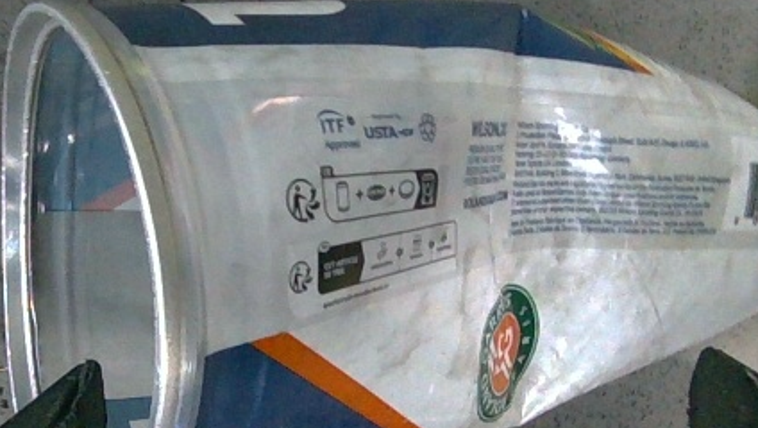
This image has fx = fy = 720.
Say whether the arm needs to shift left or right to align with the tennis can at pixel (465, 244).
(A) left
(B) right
B

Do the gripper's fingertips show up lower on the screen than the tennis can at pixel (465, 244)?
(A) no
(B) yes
B

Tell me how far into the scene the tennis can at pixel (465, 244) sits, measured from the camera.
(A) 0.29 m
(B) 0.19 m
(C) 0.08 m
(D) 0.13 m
D

